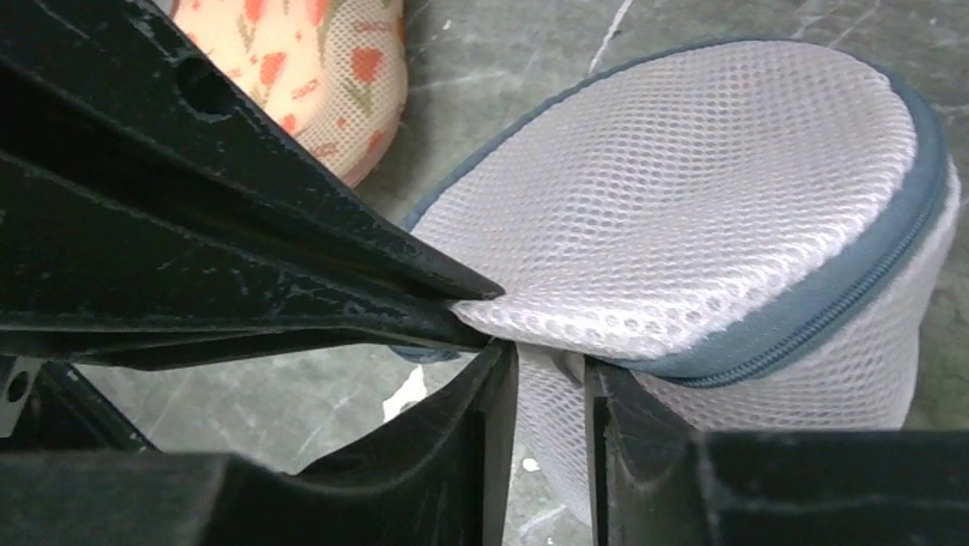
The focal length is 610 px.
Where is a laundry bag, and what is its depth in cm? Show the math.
Pixel: (705, 214)
Edge pixels: (479, 330), (957, 187)
Size in pixels = √((957 − 479)² + (330 − 187)²) = 499 px
Physical size ≈ 11.4 cm
Depth = focal length × physical size ÷ size in pixels = 610 × 11.4 ÷ 499 = 13.9 cm
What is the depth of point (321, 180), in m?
0.10
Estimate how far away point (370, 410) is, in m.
0.35
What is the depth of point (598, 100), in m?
0.22
